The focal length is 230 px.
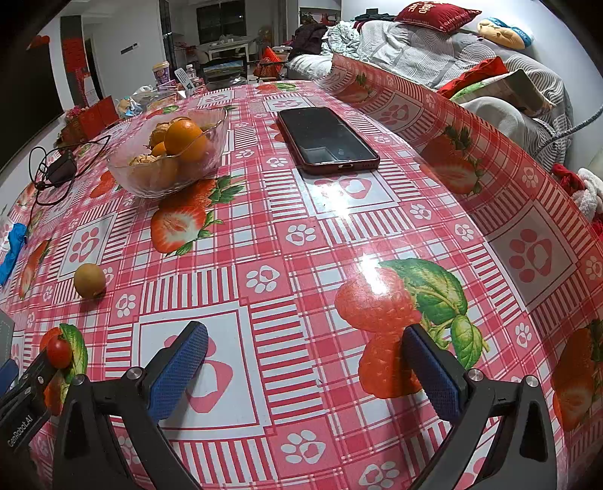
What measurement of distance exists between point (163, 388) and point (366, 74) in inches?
18.06

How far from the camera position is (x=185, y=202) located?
17.2 centimetres

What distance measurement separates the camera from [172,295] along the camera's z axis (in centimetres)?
12.3

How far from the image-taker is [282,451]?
7.7 centimetres

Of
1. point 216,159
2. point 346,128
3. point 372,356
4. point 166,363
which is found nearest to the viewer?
point 166,363

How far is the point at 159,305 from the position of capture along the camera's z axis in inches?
4.66

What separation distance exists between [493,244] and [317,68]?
6.064 ft

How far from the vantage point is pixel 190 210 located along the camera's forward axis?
165mm

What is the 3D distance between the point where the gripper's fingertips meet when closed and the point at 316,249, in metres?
0.045

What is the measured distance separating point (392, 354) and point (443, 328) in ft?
0.119

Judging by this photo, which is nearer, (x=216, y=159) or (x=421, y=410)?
(x=421, y=410)

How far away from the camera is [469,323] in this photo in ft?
0.361

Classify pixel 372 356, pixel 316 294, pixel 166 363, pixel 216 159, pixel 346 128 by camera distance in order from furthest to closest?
pixel 346 128
pixel 216 159
pixel 316 294
pixel 372 356
pixel 166 363

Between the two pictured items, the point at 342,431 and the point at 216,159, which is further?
the point at 216,159

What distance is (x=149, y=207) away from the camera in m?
0.171

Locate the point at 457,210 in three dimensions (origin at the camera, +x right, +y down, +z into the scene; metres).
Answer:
(0.132, -0.041, 0.165)

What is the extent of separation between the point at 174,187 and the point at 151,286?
0.292 ft

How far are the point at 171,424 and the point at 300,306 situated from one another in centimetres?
9.6

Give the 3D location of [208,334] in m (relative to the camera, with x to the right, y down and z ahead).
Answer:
(-0.050, 0.040, 0.110)

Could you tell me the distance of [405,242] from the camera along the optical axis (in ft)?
0.479

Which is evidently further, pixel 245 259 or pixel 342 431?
pixel 245 259

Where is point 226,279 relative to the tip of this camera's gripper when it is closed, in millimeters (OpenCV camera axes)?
(-46, -24, 1)

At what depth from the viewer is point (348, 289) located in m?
0.127

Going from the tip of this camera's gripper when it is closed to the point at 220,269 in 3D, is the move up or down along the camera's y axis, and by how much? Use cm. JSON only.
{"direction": "up", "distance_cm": 3.0}

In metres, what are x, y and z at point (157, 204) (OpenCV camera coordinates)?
(-0.129, -0.047, 0.173)

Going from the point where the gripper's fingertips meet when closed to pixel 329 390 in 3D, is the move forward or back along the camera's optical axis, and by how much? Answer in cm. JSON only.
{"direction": "back", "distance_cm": 3.4}

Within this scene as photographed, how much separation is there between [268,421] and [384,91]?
0.400 metres
